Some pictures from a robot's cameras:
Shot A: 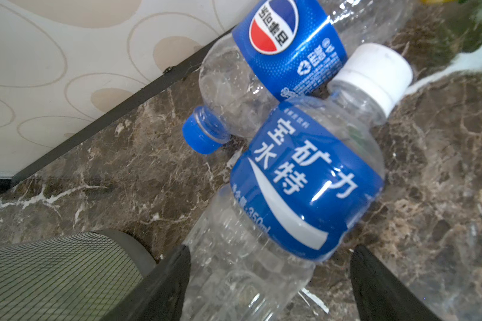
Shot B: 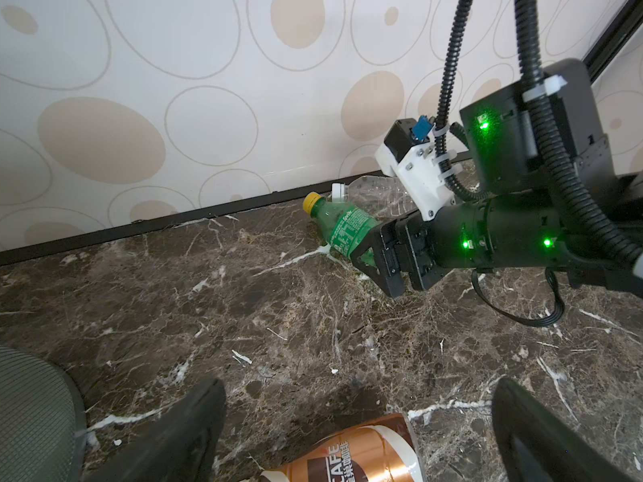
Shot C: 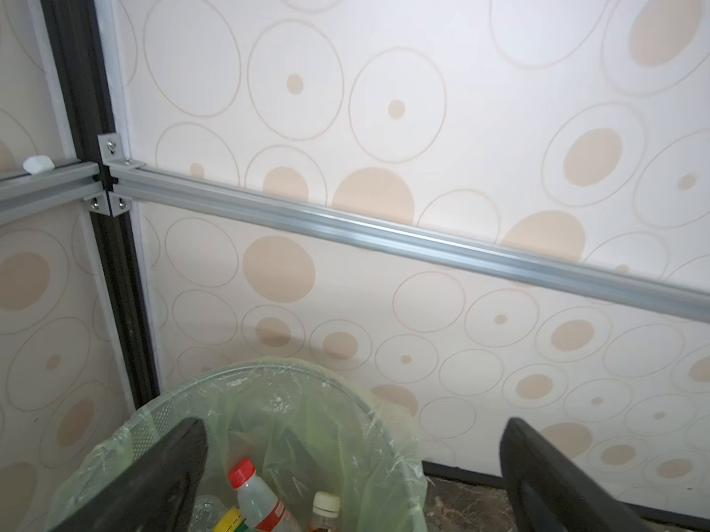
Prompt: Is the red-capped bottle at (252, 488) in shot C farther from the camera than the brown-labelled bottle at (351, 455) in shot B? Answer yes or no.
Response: Yes

